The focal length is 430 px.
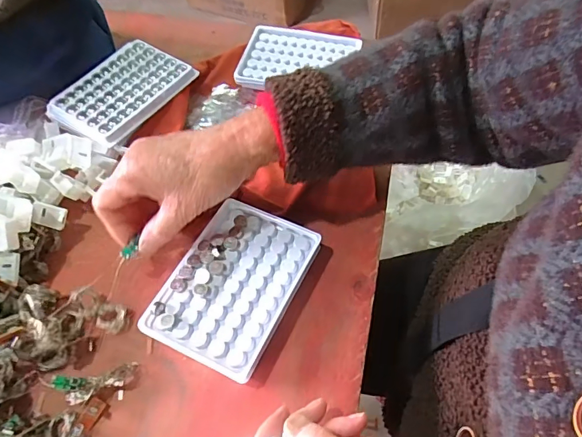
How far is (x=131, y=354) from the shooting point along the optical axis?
347mm

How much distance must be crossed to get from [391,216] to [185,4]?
45.17 inches

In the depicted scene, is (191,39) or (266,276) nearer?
(266,276)

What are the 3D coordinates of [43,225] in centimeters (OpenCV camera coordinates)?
(-21.2, 0.6, 39.1)

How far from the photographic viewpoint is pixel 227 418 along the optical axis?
32.1 centimetres

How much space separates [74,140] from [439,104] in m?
0.322

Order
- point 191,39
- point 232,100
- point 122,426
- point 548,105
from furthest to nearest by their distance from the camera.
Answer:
point 191,39 > point 232,100 > point 122,426 > point 548,105

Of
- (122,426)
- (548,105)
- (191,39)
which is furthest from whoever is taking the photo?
(191,39)

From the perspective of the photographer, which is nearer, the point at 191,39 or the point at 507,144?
the point at 507,144

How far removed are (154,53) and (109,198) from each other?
22.3 cm

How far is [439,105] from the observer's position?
0.324m

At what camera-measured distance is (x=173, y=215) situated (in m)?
0.335

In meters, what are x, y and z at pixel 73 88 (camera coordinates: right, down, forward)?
(-0.222, -0.133, 0.463)

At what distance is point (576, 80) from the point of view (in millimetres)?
240

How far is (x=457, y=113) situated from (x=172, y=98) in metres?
0.289

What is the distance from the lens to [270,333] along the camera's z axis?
0.331 m

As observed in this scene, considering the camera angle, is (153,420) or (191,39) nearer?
(153,420)

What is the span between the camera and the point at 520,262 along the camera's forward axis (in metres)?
0.246

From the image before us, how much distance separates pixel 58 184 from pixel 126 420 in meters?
0.213

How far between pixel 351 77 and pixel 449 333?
0.716ft

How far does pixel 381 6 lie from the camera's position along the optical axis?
119.1 cm

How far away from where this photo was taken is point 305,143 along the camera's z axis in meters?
0.316

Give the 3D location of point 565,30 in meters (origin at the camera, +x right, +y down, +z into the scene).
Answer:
(0.163, -0.112, 0.241)
